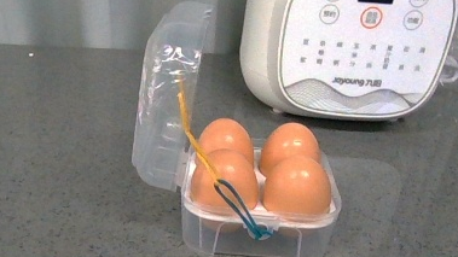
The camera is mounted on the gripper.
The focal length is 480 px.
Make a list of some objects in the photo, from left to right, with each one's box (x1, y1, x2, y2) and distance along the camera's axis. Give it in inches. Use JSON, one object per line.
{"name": "brown egg", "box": [190, 150, 259, 214], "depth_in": 11.4}
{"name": "brown egg", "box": [198, 118, 254, 165], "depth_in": 12.8}
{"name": "brown egg", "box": [259, 123, 320, 176], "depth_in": 12.9}
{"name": "brown egg", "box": [262, 156, 331, 216], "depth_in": 11.4}

